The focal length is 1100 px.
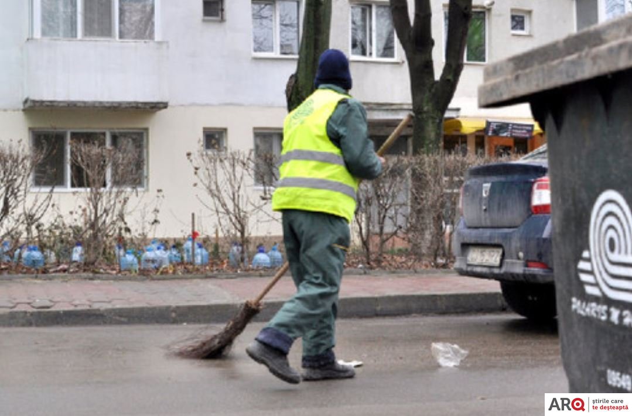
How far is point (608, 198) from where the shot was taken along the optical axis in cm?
296

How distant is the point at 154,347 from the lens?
802 cm

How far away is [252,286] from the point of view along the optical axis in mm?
11328

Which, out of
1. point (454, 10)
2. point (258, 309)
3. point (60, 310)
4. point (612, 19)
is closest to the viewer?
point (612, 19)

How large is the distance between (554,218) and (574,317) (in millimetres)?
332

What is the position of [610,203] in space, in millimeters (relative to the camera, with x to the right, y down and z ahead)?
(790, -13, 2943)

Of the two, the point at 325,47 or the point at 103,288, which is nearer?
the point at 103,288

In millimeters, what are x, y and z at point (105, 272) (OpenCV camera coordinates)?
(-2340, 721, 12156)

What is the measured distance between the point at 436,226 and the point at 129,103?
9.77 metres

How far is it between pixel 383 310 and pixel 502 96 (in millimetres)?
7070

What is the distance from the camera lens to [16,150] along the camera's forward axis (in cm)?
1213

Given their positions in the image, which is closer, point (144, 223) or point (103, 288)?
point (103, 288)

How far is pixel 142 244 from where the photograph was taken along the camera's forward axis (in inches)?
512

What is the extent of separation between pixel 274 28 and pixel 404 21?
6.31 metres

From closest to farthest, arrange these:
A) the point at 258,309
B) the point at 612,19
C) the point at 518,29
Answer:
the point at 612,19, the point at 258,309, the point at 518,29

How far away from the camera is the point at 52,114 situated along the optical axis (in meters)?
21.5

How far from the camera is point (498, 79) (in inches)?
134

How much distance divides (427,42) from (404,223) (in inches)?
191

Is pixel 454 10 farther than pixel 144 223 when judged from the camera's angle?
Yes

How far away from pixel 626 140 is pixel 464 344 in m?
5.43

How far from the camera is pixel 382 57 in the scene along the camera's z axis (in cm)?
2461

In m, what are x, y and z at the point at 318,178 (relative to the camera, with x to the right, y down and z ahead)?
(0.01, -0.17, 6.30)

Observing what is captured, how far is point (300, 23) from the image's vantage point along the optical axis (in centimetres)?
2320
